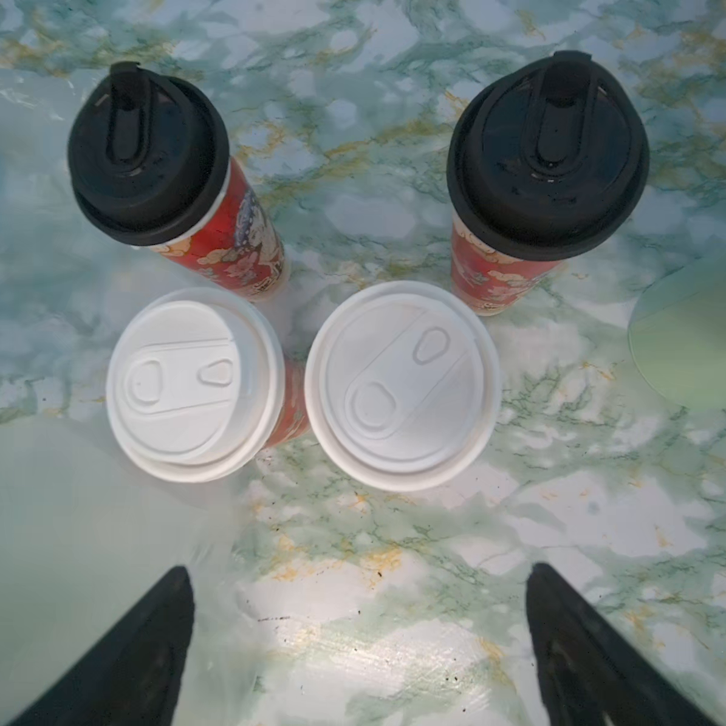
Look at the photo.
If the white-lidded cup at [404, 381] stays put, which way does the black-lid cup at [550, 145] go to reach it, right or left?
Answer:
Left
Which is it in the photo: is the white-lidded cup at [404, 381] up or down from the black-lid cup at [550, 145]?
Answer:
Down
